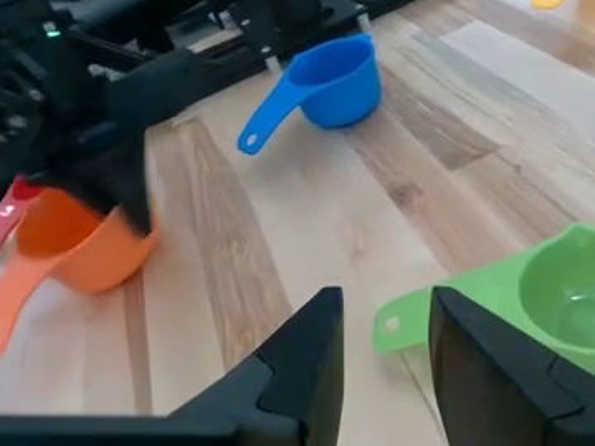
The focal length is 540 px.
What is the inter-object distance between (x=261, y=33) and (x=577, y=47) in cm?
32.6

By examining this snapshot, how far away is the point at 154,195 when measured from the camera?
1.539 feet

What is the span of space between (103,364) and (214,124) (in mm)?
270

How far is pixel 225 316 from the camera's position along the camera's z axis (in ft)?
1.081

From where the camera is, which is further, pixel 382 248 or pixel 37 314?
pixel 37 314

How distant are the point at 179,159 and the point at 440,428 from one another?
13.96 inches

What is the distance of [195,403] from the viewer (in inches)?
2.52

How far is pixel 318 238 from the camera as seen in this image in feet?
1.155

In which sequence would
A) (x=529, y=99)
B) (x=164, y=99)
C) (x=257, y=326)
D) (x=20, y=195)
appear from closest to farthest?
(x=164, y=99), (x=257, y=326), (x=529, y=99), (x=20, y=195)

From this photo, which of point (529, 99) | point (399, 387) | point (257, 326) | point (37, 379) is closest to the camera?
point (399, 387)

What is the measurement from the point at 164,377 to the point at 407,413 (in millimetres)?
144

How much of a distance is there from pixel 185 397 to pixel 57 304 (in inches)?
6.34

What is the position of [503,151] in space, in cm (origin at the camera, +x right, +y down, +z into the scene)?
(13.8, -4.8, 35.0)

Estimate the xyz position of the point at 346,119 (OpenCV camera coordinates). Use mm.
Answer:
(40, -84, 433)

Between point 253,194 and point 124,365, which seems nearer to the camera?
point 124,365

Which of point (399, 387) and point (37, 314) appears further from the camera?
point (37, 314)

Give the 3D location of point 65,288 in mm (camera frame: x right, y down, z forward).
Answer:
(-173, 49, 415)

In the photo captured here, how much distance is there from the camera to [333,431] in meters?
0.087

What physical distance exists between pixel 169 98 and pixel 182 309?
0.134 metres

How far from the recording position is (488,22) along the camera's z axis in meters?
0.491

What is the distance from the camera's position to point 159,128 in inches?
22.53

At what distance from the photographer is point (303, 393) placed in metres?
0.064

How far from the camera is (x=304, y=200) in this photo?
388 mm
